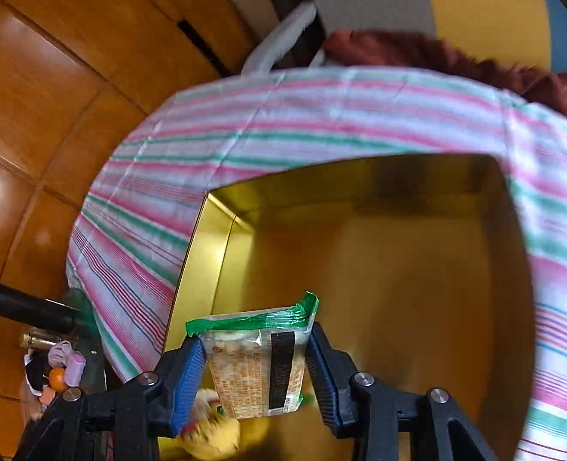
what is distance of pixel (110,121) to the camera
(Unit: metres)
I'd estimate 0.674 m.
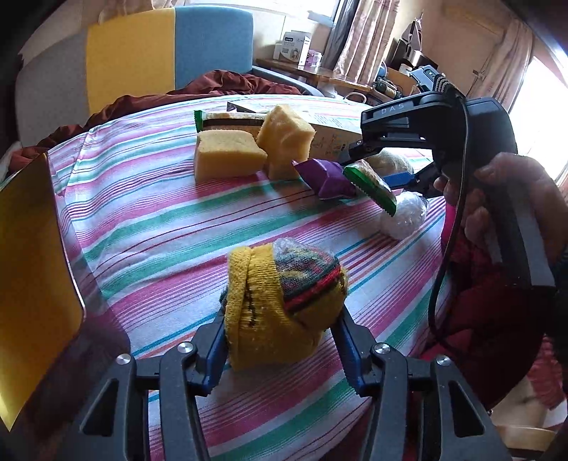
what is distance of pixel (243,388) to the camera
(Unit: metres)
I'd estimate 0.105 m.
